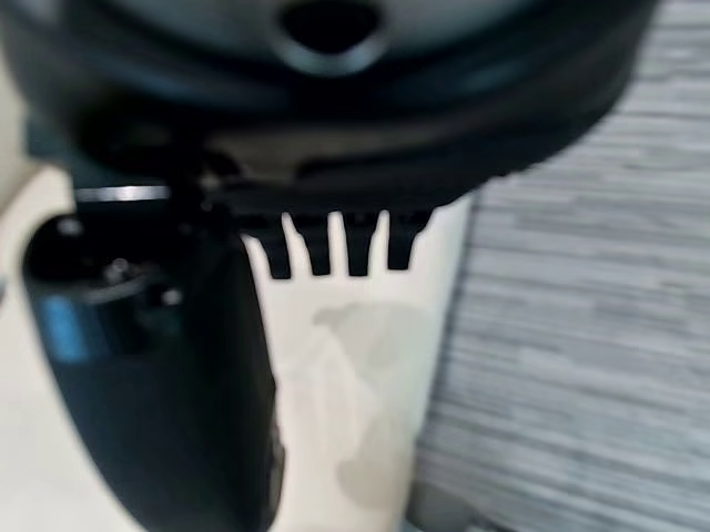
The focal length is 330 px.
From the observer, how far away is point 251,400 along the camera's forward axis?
8.8 cm

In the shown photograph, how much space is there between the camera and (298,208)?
0.080 metres

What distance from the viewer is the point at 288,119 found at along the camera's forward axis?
0.168ft

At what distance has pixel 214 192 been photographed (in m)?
0.071

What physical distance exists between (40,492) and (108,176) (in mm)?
317

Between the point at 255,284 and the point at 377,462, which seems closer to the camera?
the point at 255,284

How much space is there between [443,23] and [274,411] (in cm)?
10.1

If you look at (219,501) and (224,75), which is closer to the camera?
(224,75)

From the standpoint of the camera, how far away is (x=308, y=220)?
108 mm

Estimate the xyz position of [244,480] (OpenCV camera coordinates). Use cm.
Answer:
(-3.0, 5.6, 9.2)

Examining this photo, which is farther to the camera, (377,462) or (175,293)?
(377,462)

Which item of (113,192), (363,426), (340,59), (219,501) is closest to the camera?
(340,59)

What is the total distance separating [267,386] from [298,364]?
14.6 cm

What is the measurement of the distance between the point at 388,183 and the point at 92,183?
5.9 cm

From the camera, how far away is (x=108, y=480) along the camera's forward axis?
7.8 centimetres

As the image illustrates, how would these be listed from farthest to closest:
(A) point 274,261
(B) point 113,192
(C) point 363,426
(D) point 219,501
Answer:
(C) point 363,426 > (A) point 274,261 > (D) point 219,501 > (B) point 113,192

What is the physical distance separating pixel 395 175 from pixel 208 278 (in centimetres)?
4.5

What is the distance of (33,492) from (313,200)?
343 mm

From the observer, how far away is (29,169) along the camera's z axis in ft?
1.522

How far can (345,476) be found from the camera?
0.718ft

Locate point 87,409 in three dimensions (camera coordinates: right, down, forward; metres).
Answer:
(-0.053, 0.027, 0.067)

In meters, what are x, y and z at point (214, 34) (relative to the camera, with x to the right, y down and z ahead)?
(-0.018, -0.031, 0.043)

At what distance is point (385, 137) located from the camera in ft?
0.179
